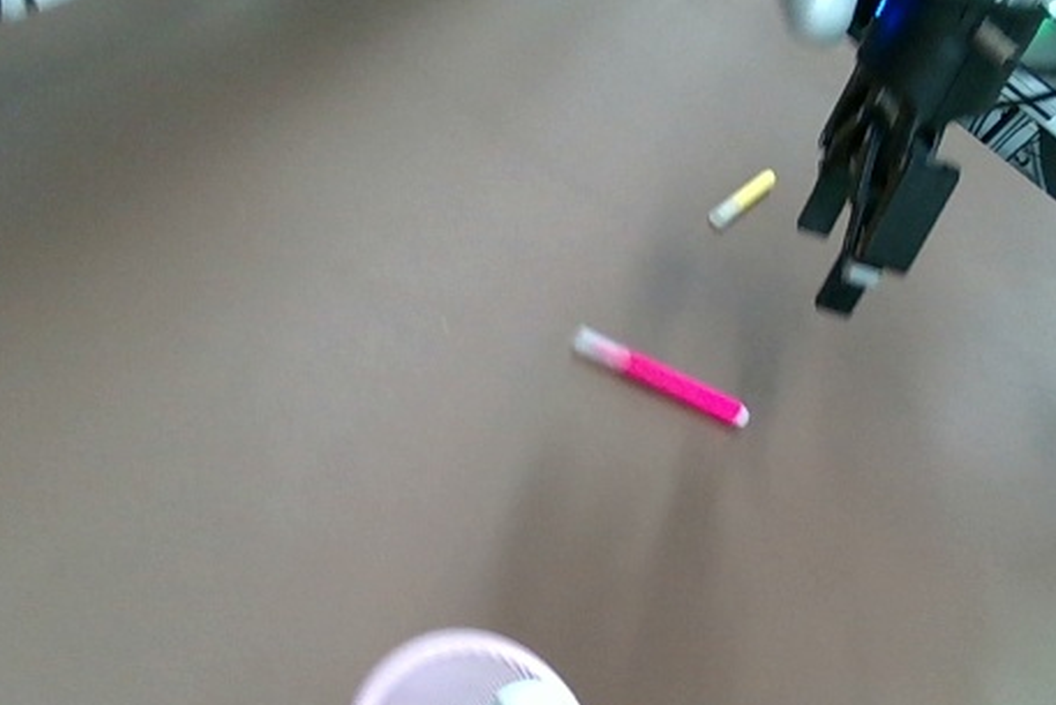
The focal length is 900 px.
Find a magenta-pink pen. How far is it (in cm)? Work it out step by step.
Position in the image: (659, 377)
Edges: (576, 338), (748, 418)
Size in pixels = √((748 − 576)² + (418 − 338)²) = 190 px
Actual size ≈ 13.7 cm
Depth = focal length × actual size ÷ size in pixels = 900 × 13.7 ÷ 190 = 64.9 cm
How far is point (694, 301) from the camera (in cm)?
70.0
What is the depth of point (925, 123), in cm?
44.5
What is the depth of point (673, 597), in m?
0.512
